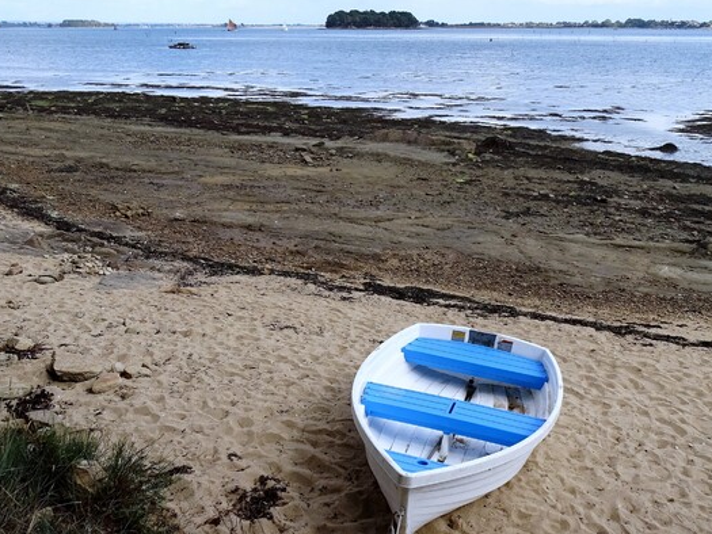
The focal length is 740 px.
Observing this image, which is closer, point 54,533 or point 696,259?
point 54,533

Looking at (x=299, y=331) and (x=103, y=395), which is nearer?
(x=103, y=395)

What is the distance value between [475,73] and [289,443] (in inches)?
2429

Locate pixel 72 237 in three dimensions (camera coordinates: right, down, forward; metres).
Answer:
(-4.29, -0.43, 11.46)

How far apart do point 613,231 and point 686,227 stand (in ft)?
5.63

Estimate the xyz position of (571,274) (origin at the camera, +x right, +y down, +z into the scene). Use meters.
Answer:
(3.45, 0.12, 11.76)

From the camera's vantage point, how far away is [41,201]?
560 inches

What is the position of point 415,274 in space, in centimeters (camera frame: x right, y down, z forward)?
(93, 12, 1152)

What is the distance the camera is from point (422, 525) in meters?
4.96

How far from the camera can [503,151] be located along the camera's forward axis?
2240 centimetres

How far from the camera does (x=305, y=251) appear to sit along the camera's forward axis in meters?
12.4

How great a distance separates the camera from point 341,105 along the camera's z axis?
36.1 metres

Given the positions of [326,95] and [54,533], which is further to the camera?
[326,95]

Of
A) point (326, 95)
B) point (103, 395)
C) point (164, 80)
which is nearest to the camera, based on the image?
point (103, 395)

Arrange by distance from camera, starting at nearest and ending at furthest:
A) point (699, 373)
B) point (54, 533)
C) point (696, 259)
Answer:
point (54, 533) → point (699, 373) → point (696, 259)

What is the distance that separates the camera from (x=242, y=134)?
24.6m

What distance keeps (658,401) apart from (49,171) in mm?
14490

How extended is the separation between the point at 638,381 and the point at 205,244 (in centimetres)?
731

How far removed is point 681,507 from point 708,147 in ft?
77.0

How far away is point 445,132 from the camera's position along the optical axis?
26200 mm

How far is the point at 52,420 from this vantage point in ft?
19.2

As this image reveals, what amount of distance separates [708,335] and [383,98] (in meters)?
32.8

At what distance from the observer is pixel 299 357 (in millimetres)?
7740
